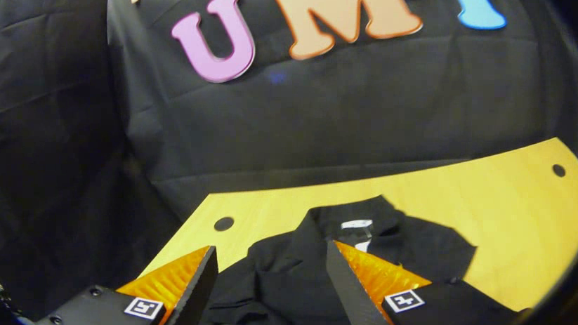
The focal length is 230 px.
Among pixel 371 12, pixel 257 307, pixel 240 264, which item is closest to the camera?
pixel 257 307

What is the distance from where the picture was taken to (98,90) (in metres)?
0.676

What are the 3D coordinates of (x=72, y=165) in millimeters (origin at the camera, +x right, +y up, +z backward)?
(-851, -4, -613)

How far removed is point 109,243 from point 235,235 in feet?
2.482

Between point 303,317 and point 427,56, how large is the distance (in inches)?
26.38

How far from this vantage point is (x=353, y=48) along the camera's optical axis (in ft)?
1.685

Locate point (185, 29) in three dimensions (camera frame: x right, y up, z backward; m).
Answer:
(-0.330, 0.509, -0.596)

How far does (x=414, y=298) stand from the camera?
0.068 meters

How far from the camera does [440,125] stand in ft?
1.725

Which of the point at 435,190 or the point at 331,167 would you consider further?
the point at 331,167

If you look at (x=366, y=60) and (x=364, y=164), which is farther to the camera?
(x=364, y=164)

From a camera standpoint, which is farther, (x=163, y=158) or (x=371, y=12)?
(x=163, y=158)

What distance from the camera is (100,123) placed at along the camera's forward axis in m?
0.708

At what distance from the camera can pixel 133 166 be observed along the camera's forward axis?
2.840ft

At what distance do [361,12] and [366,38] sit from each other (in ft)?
0.270

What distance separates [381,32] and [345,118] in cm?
28.9

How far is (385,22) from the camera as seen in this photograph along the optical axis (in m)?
0.450

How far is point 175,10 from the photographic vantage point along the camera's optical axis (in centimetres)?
56.0

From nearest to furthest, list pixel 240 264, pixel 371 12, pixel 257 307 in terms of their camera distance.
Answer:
1. pixel 257 307
2. pixel 240 264
3. pixel 371 12

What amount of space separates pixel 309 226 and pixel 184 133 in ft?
2.059

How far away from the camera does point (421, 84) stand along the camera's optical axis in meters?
0.500

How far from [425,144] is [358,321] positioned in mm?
613

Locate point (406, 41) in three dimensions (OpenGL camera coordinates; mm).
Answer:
(309, 347, -459)
